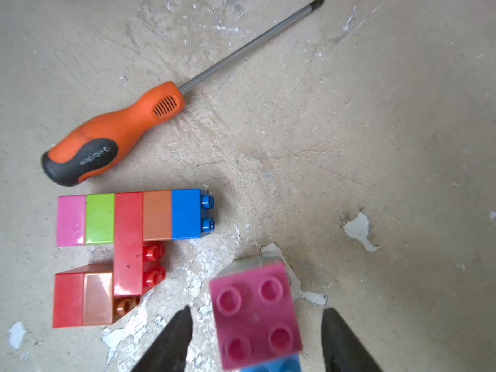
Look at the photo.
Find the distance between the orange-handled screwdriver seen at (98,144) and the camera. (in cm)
17.0 cm
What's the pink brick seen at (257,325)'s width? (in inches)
1.2 in
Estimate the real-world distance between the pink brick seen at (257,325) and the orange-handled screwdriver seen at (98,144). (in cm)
15.5 cm
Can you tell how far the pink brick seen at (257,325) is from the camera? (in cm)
9.0 cm
